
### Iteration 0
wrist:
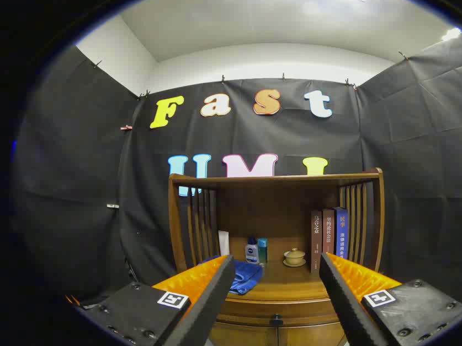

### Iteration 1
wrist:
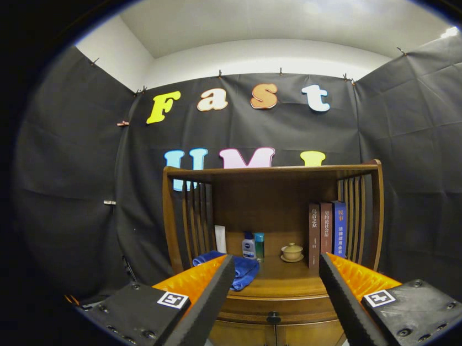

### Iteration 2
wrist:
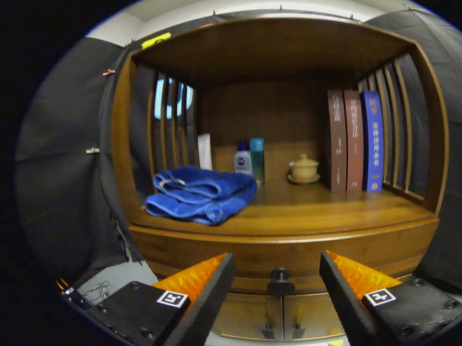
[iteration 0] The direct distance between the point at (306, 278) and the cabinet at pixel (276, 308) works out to 19.5cm.
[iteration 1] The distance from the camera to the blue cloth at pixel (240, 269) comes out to 46.2cm.
